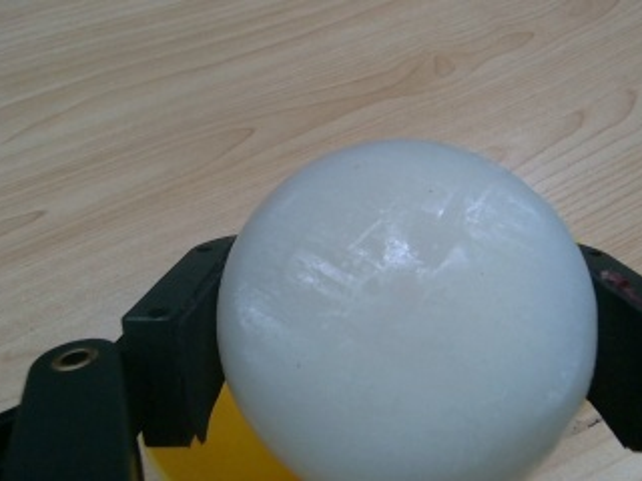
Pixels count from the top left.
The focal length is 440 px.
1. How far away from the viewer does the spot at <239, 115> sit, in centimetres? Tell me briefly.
The depth of the spot at <239, 115> is 21.5 cm.
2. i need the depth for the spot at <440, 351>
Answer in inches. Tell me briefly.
Measured from the camera, the spot at <440, 351> is 2.6 in away.
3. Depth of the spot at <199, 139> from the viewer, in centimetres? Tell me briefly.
In camera coordinates, the spot at <199, 139> has a depth of 20.9 cm.
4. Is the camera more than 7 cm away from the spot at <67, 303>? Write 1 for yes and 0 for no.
1
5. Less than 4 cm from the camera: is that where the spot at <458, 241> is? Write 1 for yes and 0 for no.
0
